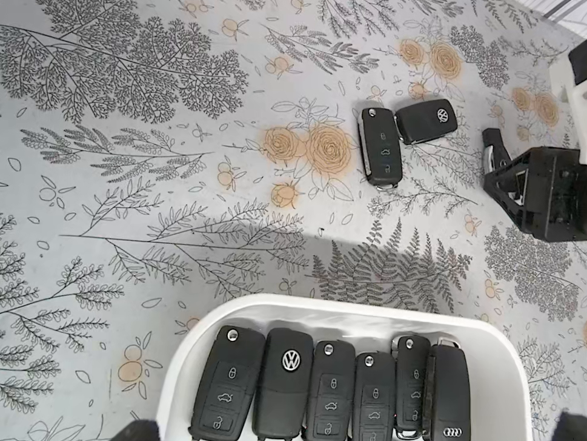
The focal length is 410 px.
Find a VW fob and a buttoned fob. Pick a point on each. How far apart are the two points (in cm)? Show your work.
VW fob: pixel (424, 122), depth ~ 37.7 cm
Buttoned fob: pixel (381, 144), depth ~ 35.1 cm
Difference in the image plane ~ 4.7 cm
Depth difference = 37.7 - 35.1 = 2.6 cm
Distance = sqrt(difference in the image plane**2 + depth difference**2) = sqrt(4.7**2 + 2.6**2) = 5.4 cm
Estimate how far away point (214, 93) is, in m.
0.314
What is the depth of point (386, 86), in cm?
38.8
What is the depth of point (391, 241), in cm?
35.4
